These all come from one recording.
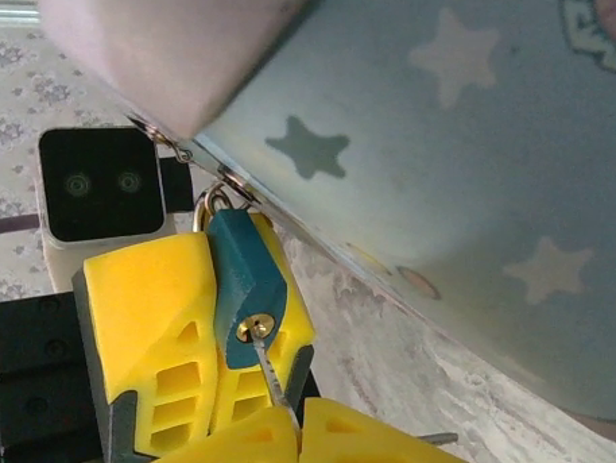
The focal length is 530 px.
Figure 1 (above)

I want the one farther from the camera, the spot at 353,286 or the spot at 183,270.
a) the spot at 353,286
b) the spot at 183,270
a
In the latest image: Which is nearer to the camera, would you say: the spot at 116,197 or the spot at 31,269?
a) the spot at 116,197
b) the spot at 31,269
a
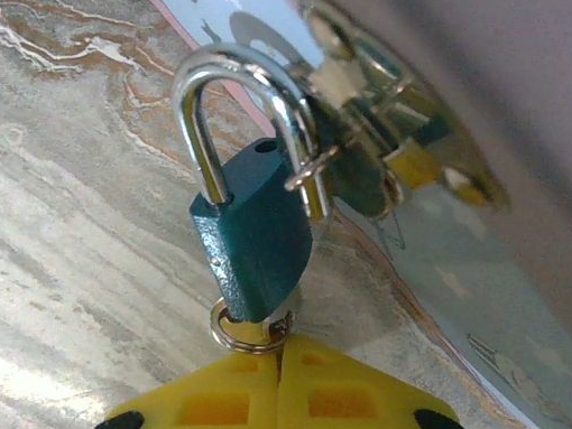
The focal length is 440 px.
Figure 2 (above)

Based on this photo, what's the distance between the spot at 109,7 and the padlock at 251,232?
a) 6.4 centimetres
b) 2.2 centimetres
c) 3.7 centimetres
a
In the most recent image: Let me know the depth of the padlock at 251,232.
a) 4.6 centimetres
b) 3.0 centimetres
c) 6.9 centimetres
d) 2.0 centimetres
c
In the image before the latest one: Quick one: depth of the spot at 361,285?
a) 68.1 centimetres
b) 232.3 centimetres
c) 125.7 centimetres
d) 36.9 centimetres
d
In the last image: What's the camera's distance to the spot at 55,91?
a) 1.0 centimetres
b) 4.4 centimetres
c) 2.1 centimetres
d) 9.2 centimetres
d
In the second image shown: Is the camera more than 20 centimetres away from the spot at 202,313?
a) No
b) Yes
a
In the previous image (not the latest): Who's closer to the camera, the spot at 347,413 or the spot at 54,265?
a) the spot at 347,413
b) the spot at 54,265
a
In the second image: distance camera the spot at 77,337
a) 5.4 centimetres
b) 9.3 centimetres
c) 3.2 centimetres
b
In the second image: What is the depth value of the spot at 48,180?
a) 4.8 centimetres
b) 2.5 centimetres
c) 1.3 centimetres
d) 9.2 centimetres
d
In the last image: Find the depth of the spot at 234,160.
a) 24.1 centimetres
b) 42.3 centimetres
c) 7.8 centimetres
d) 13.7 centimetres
c
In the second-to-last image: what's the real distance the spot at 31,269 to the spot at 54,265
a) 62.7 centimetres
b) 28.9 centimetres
a
